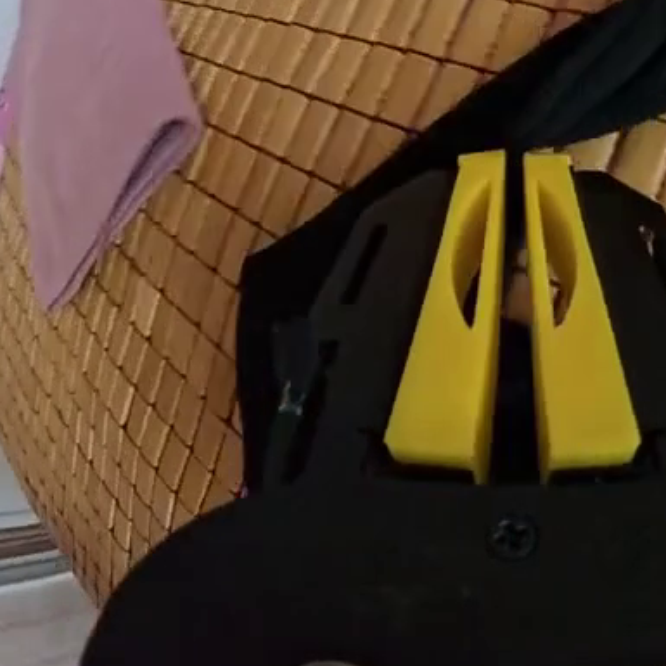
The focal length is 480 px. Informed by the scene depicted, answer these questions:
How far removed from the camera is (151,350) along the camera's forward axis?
1.197 ft

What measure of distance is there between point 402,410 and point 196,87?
13.03 inches

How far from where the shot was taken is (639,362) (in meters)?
0.064

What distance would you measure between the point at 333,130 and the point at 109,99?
0.186m

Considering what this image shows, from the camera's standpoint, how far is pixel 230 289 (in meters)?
0.310

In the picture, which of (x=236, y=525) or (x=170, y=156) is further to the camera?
(x=170, y=156)

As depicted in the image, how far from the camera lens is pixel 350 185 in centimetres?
24.7

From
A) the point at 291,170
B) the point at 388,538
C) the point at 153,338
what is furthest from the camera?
the point at 153,338

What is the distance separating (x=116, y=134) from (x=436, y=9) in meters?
0.239

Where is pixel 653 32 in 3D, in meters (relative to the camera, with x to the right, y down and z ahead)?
(0.127, -0.118, 0.138)

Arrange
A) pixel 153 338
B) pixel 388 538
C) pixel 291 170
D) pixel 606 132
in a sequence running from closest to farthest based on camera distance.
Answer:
1. pixel 388 538
2. pixel 606 132
3. pixel 291 170
4. pixel 153 338

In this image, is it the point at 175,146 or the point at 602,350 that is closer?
the point at 602,350

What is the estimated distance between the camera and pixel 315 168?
0.264m

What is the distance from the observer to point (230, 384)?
12.54 inches

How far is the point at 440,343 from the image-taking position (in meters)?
0.076

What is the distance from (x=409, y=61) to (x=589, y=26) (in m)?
0.100

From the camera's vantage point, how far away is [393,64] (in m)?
0.230

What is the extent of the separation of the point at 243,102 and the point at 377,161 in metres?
0.117

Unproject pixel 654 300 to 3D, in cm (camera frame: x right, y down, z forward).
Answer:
(5.1, -0.2, 6.8)

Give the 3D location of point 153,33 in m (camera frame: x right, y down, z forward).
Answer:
(-0.140, -0.187, 0.293)

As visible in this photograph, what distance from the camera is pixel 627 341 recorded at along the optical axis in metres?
0.066

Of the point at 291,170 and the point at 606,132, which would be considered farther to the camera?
the point at 291,170

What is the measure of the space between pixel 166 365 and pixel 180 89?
0.606ft
